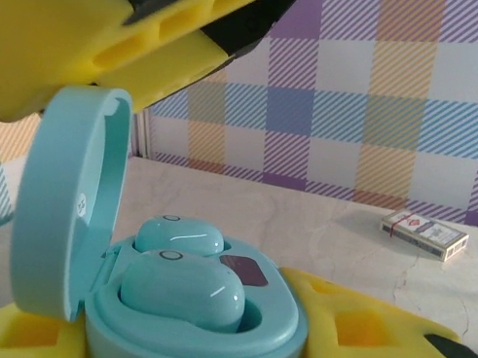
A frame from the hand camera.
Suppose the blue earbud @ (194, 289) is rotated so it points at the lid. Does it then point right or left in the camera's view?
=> left
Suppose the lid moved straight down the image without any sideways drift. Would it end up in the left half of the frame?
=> yes
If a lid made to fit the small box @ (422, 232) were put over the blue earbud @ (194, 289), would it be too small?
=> no
